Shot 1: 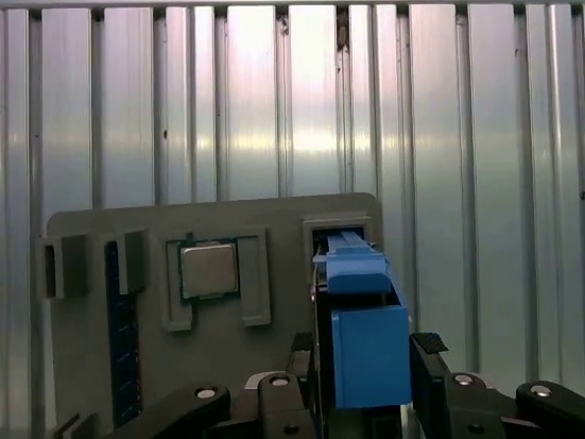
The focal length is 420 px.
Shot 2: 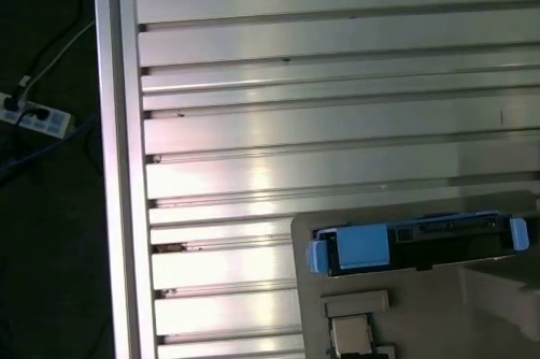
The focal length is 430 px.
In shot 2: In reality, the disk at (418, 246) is 27 millimeters wide.
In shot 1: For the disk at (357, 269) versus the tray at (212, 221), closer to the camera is the disk.
